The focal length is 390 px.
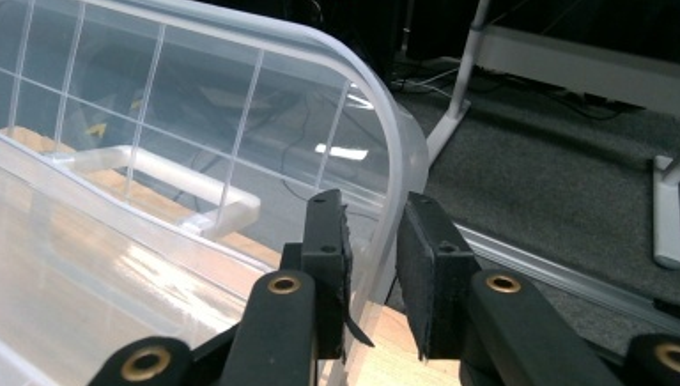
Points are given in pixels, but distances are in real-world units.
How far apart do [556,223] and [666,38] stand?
0.766 meters

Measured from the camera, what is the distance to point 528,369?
52 mm

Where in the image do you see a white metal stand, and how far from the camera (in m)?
(466, 62), 1.349 m

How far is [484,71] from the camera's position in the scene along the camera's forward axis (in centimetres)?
171.2

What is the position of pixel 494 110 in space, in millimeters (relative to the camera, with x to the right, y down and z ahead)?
(637, -339, 1587)

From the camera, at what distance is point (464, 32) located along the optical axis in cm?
165.1

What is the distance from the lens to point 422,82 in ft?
5.555

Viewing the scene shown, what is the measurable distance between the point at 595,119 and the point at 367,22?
3.360 feet

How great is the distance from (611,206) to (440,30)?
38.83 inches

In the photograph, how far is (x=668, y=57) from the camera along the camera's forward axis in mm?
1280

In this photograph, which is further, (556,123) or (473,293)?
(556,123)

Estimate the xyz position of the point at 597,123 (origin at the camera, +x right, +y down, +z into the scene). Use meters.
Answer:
(1.028, -0.280, 1.534)

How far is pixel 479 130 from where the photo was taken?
150.1cm

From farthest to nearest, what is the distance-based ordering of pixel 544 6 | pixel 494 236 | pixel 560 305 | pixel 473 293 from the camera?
pixel 544 6
pixel 494 236
pixel 560 305
pixel 473 293

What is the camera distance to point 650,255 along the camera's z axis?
3.683ft

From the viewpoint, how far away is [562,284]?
106.4 centimetres

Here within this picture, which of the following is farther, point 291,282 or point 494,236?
point 494,236

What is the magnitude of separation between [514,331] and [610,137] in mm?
1754
